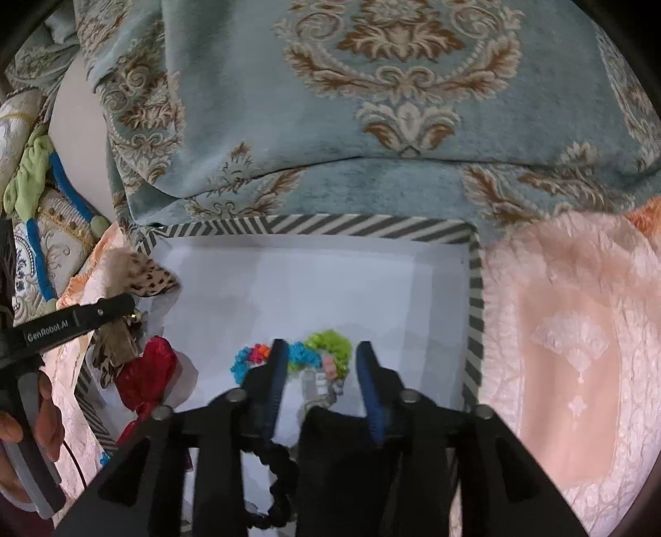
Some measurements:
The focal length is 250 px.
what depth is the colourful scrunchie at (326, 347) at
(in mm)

142

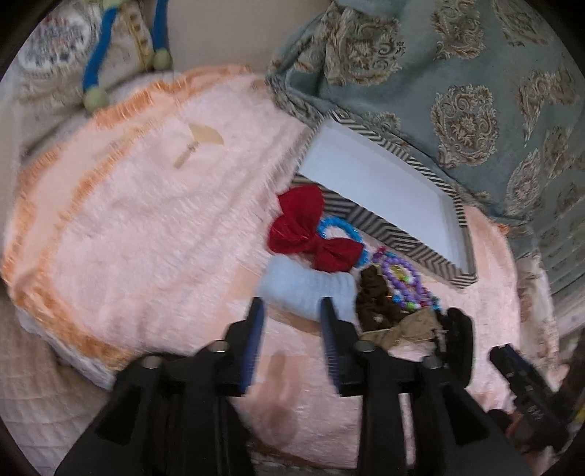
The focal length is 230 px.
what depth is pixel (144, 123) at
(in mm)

261

